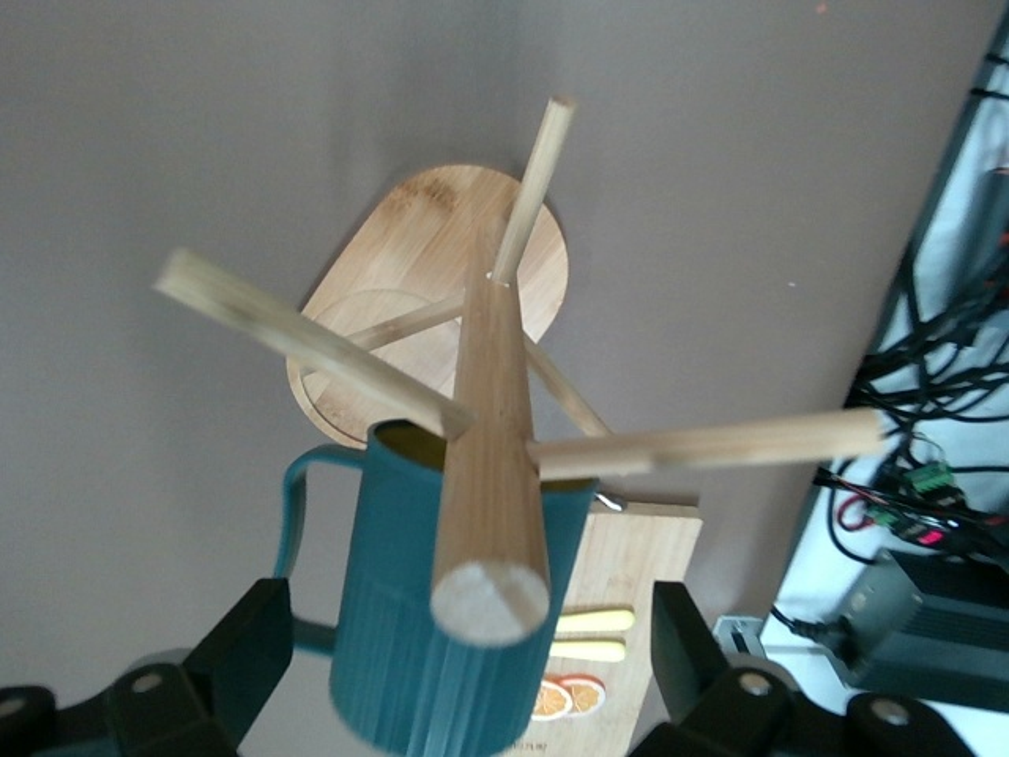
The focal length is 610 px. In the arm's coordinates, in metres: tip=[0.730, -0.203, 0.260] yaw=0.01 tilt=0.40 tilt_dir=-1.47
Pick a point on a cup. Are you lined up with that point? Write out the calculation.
Cup: at (418, 693)
Going straight down, the gripper lands at: (471, 616)
Gap right in the image ≈ -0.014 m
Gap up in the image ≈ -0.017 m
Image right, in the arm's axes = (cos(yaw), sin(yaw)) = (cos(0.01), sin(0.01)) = (1.000, 0.010)
Image up, in the arm's axes = (-sin(yaw), cos(yaw)) = (-0.010, 1.000)
Move = gap right · image right + gap up · image up = -0.014 · (1.000, 0.010) + (-0.017) · (-0.010, 1.000) = (-0.014, -0.017) m
Target = tip + move = (0.730, -0.203) + (-0.014, -0.017) = (0.716, -0.220) m
Distance to move = √((-0.014)² + (-0.017)²) = 0.022 m
Lined up (within 0.02 m)? 0.022 ≥ 0.02, so no
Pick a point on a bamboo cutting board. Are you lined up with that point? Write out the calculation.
Bamboo cutting board: at (636, 548)
Going straight down, the gripper lands at: (471, 616)
Gap right in the image ≈ 0.118 m
Gap up in the image ≈ -0.207 m (as if seen from straight overhead; perspective puts the point's pixel above the landing spot)
Image right, in the arm's axes = (cos(yaw), sin(yaw)) = (cos(0.01), sin(0.01)) = (1.000, 0.010)
Image up, in the arm's axes = (-sin(yaw), cos(yaw)) = (-0.010, 1.000)
Move = gap right · image right + gap up · image up = 0.118 · (1.000, 0.010) + (-0.207) · (-0.010, 1.000) = (0.120, -0.206) m
Target = tip + move = (0.730, -0.203) + (0.120, -0.206) = (0.850, -0.409) m
Distance to move = √(0.120² + (-0.206)²) = 0.238 m
Lined up (within 0.02 m)? 0.238 ≥ 0.02, so no
